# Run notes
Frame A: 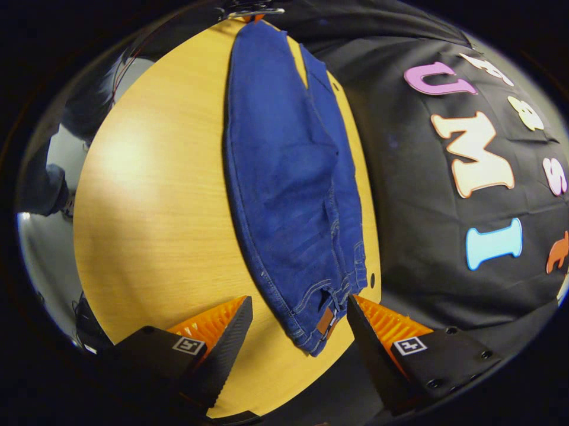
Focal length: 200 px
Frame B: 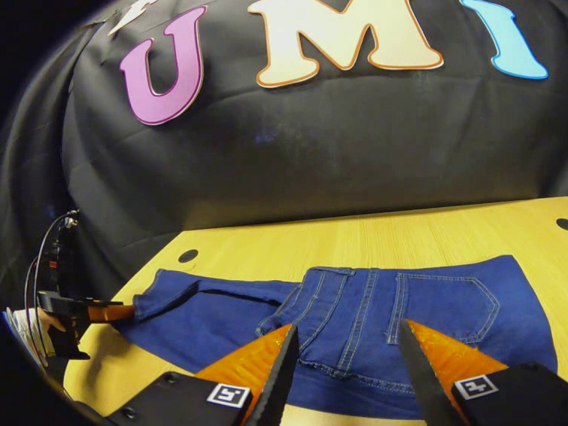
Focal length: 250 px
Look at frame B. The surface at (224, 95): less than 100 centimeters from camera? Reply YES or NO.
YES
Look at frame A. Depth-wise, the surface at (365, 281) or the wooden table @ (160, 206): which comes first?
Pretty sure it's the wooden table @ (160, 206).
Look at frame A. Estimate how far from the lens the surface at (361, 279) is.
44 centimeters, roughly.
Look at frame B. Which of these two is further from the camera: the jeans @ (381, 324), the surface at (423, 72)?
The surface at (423, 72) sits farther back.
